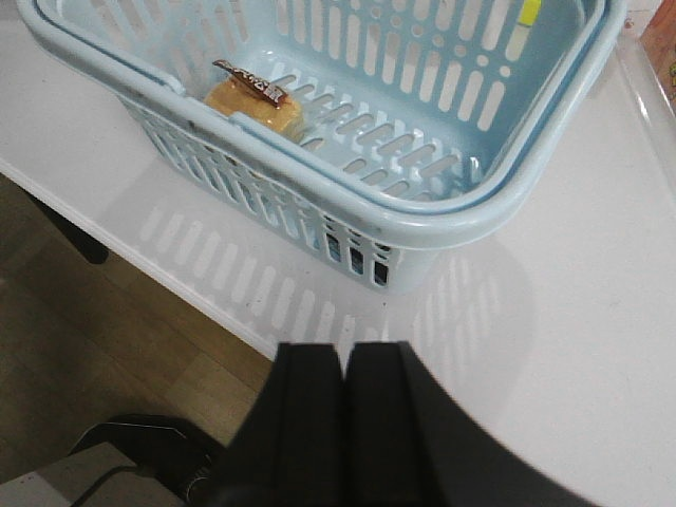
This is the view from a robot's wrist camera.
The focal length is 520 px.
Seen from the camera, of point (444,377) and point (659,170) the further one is point (659,170).
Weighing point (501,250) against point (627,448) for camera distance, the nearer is point (627,448).
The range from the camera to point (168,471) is 0.975 metres.
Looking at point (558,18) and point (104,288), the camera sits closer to point (558,18).
